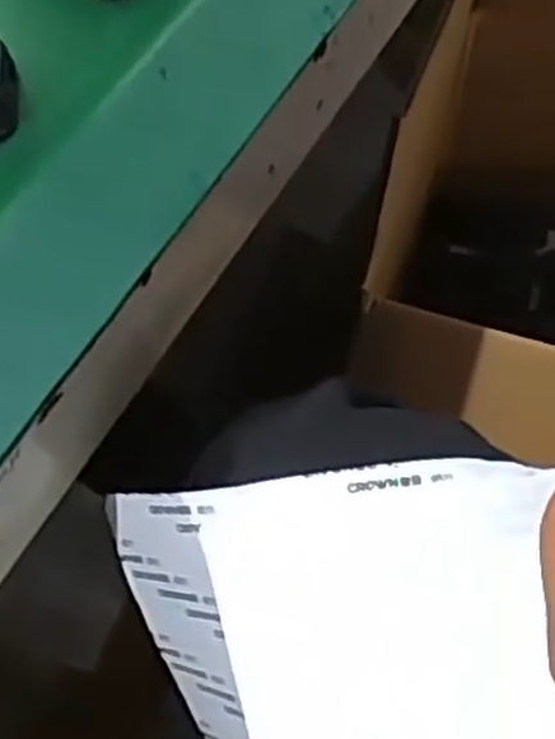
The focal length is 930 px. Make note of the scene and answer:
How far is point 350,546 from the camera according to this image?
260 millimetres

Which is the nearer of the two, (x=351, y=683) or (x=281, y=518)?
(x=351, y=683)

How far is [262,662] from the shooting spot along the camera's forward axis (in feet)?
0.783

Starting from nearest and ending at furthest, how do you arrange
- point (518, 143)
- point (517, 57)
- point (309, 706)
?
point (309, 706) → point (517, 57) → point (518, 143)

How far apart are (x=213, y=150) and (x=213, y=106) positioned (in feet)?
0.071

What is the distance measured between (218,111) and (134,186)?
45 mm

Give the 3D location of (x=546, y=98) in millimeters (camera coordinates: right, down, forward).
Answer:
(259, -261, 892)

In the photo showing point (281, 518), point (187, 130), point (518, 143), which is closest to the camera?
point (281, 518)

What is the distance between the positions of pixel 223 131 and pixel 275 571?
0.162 m

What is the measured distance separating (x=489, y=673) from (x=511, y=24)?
70.3cm

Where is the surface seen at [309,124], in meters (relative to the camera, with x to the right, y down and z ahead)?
(0.014, -0.103, 0.387)

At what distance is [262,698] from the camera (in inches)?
9.18

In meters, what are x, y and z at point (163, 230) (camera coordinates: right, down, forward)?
(-0.038, -0.046, 0.310)

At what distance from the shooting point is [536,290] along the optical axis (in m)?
1.014

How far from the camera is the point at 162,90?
1.110 ft

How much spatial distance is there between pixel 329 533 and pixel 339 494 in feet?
0.043

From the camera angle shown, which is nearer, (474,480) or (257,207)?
(474,480)

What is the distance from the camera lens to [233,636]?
0.242 m

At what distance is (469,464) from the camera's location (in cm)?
28.0

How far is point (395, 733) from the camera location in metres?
0.236

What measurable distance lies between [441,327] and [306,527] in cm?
43.6

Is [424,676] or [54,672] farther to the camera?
[54,672]

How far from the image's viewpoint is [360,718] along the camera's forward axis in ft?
0.775
